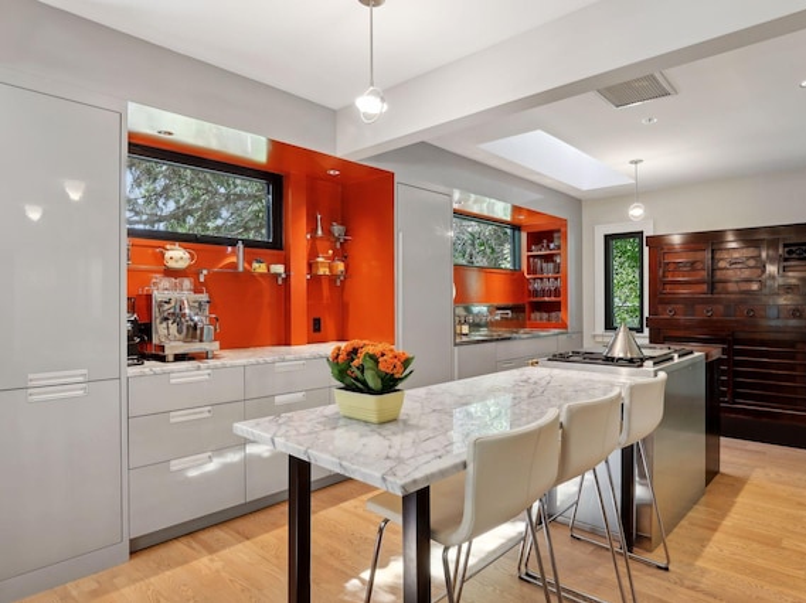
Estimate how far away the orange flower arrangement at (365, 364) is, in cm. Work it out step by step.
Endpoints: (327, 359), (412, 373)
Real span: about 28.3 cm
Span in the image = sqrt((412 - 327)^2 + (373 - 359)^2) = 86 px
Focal length: about 500 px
Depth = focal length * real span / span in the image = 500 * 28.3 / 86 = 164.5 cm
